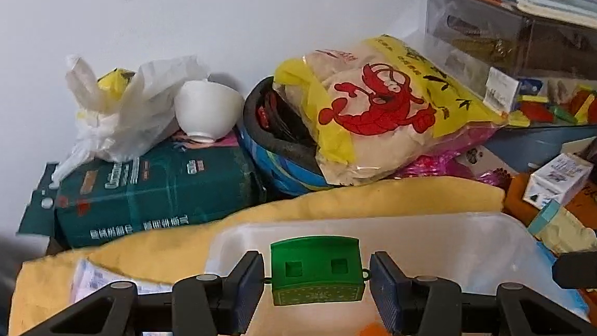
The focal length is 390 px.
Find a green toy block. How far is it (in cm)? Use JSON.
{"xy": [317, 272], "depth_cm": 14.5}
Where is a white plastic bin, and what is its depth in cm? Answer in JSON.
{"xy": [473, 236], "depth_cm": 33.0}
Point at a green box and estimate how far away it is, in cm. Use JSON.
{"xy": [150, 194], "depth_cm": 43.6}
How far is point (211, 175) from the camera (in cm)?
46.5
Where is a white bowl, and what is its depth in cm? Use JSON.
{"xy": [207, 108], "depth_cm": 49.0}
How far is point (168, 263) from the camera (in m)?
0.400
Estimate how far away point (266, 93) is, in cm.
56.0
